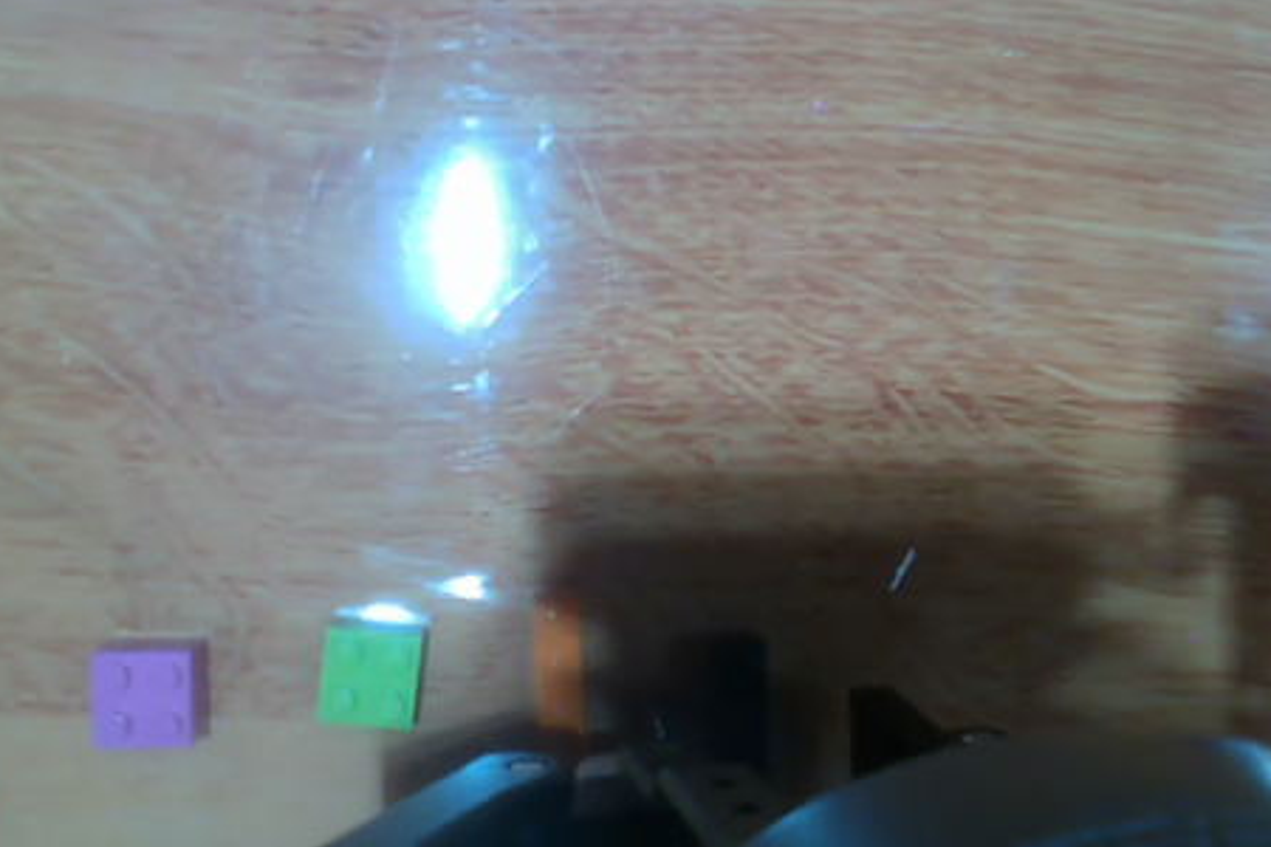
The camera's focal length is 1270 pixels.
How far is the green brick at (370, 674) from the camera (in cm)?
21.2
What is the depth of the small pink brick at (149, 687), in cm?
20.8
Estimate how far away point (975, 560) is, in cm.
22.6
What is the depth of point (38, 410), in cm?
21.7
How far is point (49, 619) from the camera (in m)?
0.219
